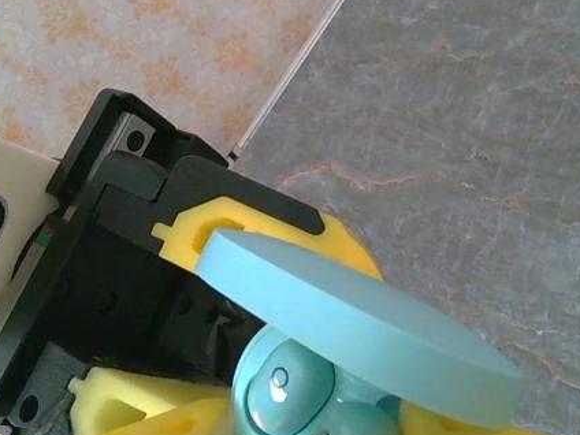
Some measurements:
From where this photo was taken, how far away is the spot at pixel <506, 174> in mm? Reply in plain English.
That's 403 millimeters.
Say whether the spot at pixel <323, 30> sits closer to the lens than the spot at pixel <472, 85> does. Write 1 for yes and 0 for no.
0
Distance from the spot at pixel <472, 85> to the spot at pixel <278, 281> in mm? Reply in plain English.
It comes to 425 millimeters.
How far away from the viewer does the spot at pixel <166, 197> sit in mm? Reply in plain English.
It's 128 millimeters away.
